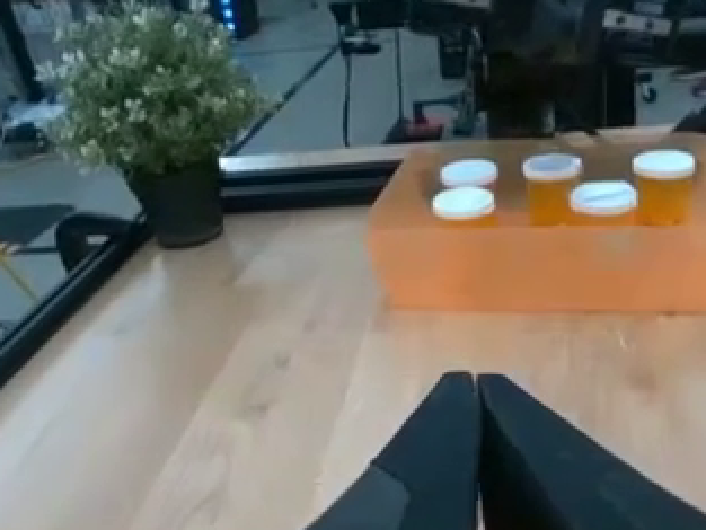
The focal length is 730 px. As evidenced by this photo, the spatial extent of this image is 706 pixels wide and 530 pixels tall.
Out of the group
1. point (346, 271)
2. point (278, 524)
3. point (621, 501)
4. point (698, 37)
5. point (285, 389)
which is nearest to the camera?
point (621, 501)

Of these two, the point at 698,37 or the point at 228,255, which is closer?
the point at 228,255

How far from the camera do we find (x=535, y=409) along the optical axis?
9.0 centimetres

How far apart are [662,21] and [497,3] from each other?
0.381ft

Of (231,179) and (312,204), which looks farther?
(231,179)

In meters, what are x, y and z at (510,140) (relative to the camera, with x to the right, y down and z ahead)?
(0.138, -0.108, 0.629)

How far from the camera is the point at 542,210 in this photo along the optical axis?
0.563m

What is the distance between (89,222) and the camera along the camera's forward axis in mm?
707

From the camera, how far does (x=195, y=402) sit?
0.473m

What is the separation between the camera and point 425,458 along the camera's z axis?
0.076m

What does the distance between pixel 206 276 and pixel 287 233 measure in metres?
0.095

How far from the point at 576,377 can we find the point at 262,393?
0.197 metres

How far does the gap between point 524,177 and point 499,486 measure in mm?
557

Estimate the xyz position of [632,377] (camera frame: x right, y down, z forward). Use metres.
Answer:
(0.167, 0.067, 0.423)

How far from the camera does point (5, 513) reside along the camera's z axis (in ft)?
1.343

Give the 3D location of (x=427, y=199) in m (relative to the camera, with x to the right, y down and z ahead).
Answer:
(0.064, -0.055, 0.620)

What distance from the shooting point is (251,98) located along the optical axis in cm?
64.7

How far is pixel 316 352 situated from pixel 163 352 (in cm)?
11.6

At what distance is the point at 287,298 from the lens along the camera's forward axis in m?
0.579

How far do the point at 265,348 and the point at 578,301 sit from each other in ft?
0.721

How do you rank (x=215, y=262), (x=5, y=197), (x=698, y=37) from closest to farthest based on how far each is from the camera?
(x=215, y=262) < (x=698, y=37) < (x=5, y=197)

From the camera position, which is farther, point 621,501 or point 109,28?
point 109,28

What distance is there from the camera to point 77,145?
0.606 metres
